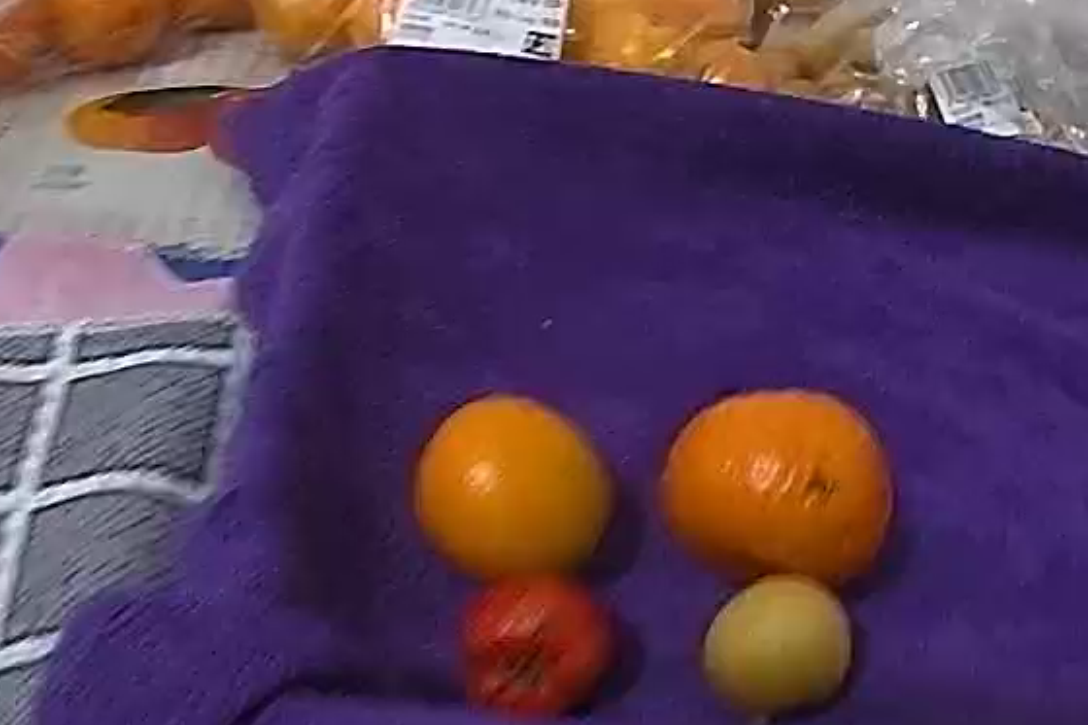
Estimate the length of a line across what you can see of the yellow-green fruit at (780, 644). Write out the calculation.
Actual size: about 2.6 cm
Endpoints: (702, 666), (852, 625)
Apparent size = sqrt((852 - 702)^2 + (666 - 625)^2) = 156 px
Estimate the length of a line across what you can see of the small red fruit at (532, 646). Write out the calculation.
Actual size: about 2.4 cm
Endpoints: (461, 646), (612, 646)
Apparent size = 612 - 461 = 151 px
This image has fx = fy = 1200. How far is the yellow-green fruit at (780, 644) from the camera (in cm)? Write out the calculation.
Depth = focal length * actual size / apparent size = 1200 * 2.6 / 156 = 20.0 cm
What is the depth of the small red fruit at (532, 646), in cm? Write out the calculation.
Depth = focal length * actual size / apparent size = 1200 * 2.4 / 151 = 19.1 cm
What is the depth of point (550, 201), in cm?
29.2
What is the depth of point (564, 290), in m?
0.281
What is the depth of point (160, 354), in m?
0.238
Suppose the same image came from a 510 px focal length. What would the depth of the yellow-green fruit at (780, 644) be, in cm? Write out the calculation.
Depth = focal length * actual size / apparent size = 510 * 2.6 / 156 = 8.5 cm
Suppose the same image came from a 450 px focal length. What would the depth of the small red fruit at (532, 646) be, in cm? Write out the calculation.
Depth = focal length * actual size / apparent size = 450 * 2.4 / 151 = 7.2 cm
